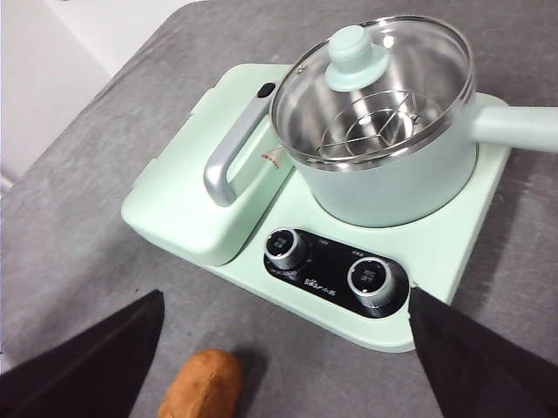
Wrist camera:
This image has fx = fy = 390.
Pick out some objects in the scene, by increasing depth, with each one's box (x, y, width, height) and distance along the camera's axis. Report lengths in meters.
1. light green electric cooker: [122, 16, 436, 336], 0.281 m
2. brown potato: [158, 349, 84, 69], 0.327 m
3. glass pot lid: [270, 16, 204, 155], 0.329 m

